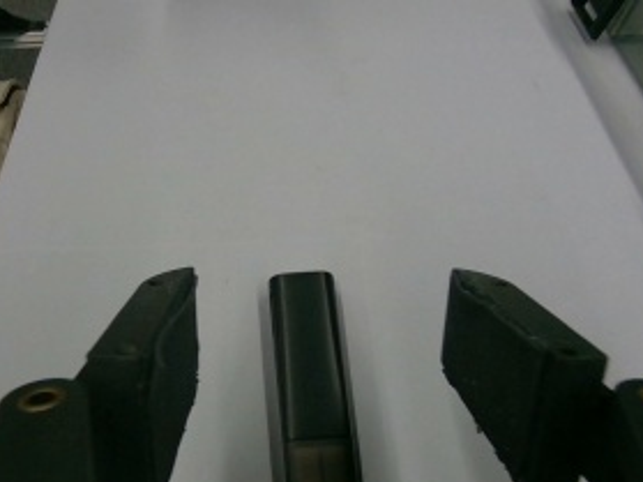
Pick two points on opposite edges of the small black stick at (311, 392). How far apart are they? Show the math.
Physical span ≈ 1.7 cm
Opposite edges: (279, 397), (346, 388)
Span in the image = √((346 − 279)² + (397 − 388)²) = 68 px
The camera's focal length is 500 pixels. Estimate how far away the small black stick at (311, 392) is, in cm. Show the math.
Distance = focal length × physical span / span in the image = 500 × 1.7 / 68 = 12.5 cm
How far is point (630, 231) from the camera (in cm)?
15.8
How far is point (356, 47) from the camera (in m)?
0.21
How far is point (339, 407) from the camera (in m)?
0.12
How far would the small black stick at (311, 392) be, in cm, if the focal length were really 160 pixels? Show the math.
Distance = focal length × physical span / span in the image = 160 × 1.7 / 68 = 4.0 cm
